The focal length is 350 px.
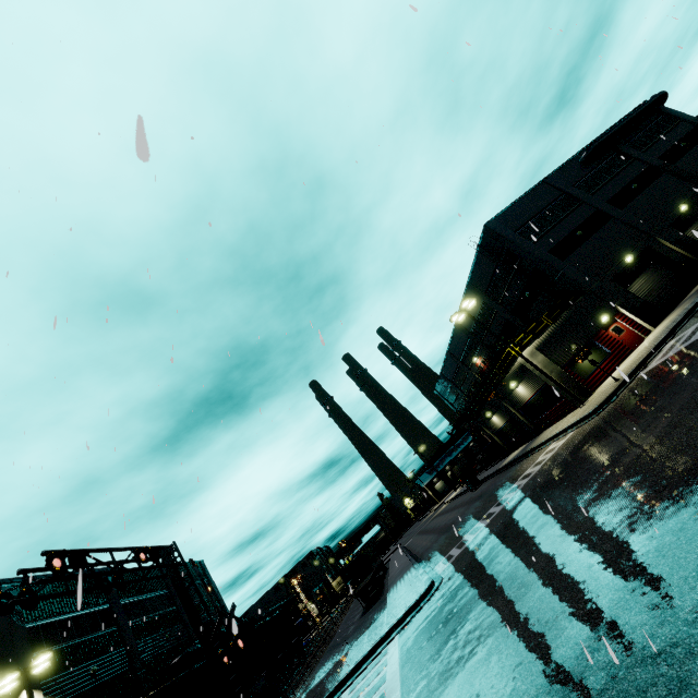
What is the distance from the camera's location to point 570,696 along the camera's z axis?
4254 mm

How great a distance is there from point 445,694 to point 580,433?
1426cm

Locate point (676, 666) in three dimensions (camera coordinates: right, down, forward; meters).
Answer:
(3.27, 3.17, 3.48)

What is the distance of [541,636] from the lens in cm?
578

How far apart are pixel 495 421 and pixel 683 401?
27252mm

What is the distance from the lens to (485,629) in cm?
768

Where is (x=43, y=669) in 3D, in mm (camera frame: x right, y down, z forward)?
(-17079, 17871, 19484)

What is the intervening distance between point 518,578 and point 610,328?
76.5 ft

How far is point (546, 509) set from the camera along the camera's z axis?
11.3 m

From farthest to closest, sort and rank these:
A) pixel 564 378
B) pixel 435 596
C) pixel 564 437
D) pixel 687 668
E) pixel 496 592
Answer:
1. pixel 564 378
2. pixel 564 437
3. pixel 435 596
4. pixel 496 592
5. pixel 687 668

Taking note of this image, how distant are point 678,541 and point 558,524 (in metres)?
4.92

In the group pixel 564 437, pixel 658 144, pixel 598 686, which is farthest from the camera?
pixel 658 144

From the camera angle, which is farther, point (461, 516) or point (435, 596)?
point (461, 516)

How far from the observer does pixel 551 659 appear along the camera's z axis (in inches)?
201

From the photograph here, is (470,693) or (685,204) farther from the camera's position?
(685,204)

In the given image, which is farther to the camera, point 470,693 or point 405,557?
point 405,557

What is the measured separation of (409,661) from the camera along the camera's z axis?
32.8 ft

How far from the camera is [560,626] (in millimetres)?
5590

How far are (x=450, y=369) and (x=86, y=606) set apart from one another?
1908 inches

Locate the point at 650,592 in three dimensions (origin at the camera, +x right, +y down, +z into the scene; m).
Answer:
(3.97, 3.21, 4.60)

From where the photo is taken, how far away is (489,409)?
114 ft

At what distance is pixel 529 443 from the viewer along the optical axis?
98.1ft

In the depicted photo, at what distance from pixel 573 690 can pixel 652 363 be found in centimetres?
1772
